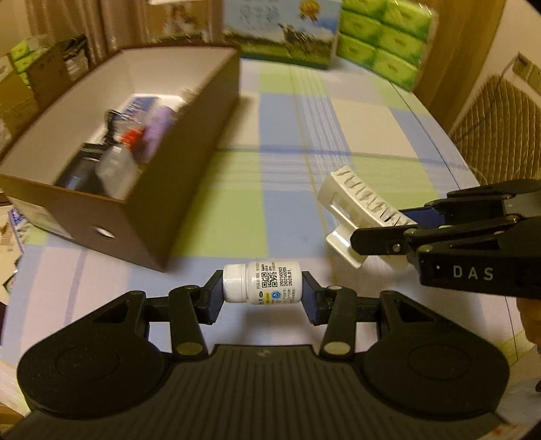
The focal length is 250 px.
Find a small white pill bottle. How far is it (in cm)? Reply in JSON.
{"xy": [262, 281], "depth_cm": 13.4}
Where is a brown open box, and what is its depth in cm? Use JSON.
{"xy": [189, 169], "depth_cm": 26.8}
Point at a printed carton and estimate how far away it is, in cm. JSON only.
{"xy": [280, 30], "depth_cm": 48.3}
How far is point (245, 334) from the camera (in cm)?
21.6
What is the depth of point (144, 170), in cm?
16.8
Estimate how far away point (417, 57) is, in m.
0.469
